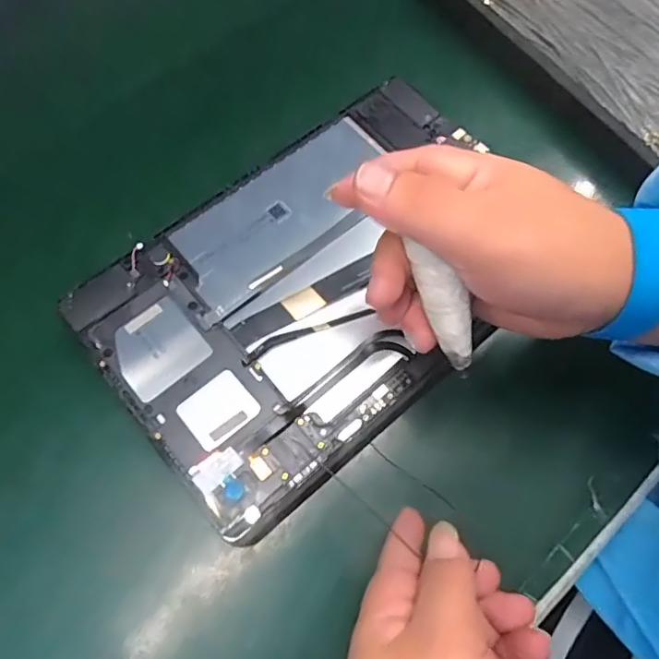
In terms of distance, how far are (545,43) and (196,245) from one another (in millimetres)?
265

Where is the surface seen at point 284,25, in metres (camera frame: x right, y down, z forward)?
(-0.042, -0.288, 0.510)

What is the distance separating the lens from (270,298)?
0.278m

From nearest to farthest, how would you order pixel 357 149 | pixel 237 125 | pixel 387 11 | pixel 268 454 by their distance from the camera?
pixel 268 454 < pixel 357 149 < pixel 387 11 < pixel 237 125

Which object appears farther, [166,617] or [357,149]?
[357,149]

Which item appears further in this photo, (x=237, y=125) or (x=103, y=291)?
(x=237, y=125)

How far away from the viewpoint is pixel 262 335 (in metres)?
0.273

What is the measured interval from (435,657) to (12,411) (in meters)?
0.235

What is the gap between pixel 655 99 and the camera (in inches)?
13.38

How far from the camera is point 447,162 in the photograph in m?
0.203

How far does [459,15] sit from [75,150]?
349 millimetres

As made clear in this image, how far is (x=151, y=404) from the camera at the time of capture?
0.258 metres

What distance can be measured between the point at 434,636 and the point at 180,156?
47.3cm

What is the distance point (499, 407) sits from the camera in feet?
0.975

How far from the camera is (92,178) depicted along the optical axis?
490 millimetres

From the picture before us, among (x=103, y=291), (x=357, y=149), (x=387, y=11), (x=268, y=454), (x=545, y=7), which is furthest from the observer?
(x=387, y=11)

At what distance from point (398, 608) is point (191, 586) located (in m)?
0.106

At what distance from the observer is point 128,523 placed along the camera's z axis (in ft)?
0.880

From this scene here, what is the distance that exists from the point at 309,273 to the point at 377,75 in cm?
22.6

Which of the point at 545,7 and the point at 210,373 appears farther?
the point at 545,7

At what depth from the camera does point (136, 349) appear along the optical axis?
0.879 feet

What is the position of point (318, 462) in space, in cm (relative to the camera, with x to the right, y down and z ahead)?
(-0.5, 6.2, 24.9)

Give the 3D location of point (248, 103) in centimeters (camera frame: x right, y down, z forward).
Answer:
(-7.8, -21.9, 52.2)
